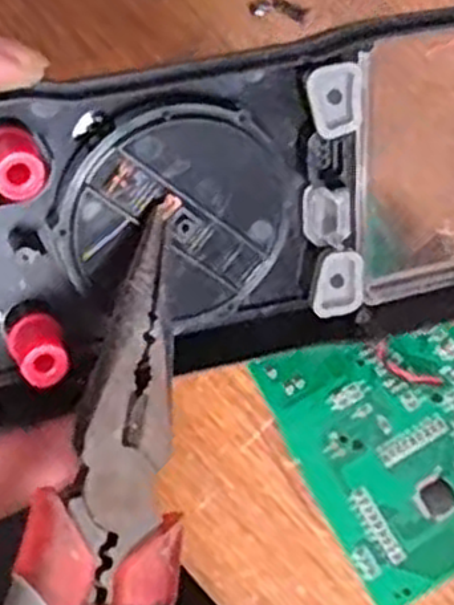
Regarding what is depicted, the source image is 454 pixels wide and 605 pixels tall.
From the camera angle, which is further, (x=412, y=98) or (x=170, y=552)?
(x=412, y=98)

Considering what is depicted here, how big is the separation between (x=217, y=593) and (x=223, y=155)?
172 mm

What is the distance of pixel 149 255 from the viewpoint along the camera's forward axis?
0.206 meters

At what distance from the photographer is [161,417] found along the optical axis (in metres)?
0.197

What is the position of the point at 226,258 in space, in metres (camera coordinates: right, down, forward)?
(0.000, -0.011, 0.228)

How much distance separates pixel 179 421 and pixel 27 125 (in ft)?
0.523

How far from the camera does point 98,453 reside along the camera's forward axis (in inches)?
7.48

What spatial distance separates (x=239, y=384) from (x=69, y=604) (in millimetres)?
166

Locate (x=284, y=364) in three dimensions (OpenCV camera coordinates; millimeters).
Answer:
(20, 21, 333)

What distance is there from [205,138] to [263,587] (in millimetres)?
177

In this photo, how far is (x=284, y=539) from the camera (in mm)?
334

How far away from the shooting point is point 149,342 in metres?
0.200

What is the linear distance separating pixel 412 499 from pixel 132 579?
0.161 m

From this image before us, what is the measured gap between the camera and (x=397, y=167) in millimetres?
362

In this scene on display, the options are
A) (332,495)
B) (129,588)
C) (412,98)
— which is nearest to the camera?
(129,588)

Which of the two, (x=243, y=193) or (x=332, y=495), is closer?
(x=243, y=193)

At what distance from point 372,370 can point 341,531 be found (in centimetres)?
5.3

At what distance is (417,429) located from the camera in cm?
33.0

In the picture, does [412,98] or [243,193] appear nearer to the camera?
[243,193]

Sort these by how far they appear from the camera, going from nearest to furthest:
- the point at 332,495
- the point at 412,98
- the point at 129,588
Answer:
the point at 129,588 < the point at 332,495 < the point at 412,98

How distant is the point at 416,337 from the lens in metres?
0.336

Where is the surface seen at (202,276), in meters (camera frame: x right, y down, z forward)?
(-0.006, -0.006, 0.228)

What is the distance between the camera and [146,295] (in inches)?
7.99
